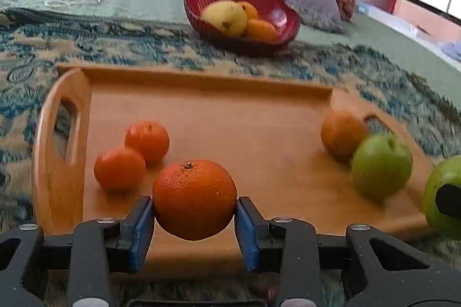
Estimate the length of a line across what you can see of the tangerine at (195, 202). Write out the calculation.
True size ≈ 3.4 cm
Opposite edges: (187, 161), (203, 239)
Size in the image = sqrt((203 - 187)^2 + (239 - 161)^2) = 80 px
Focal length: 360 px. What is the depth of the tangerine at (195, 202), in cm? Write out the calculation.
Distance from the camera = focal length * true size / size in the image = 360 * 3.4 / 80 = 15.3 cm
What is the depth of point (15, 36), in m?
0.46
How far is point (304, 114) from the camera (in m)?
0.40
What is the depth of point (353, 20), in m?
1.14
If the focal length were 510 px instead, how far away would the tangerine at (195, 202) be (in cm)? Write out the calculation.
Distance from the camera = focal length * true size / size in the image = 510 * 3.4 / 80 = 21.7 cm
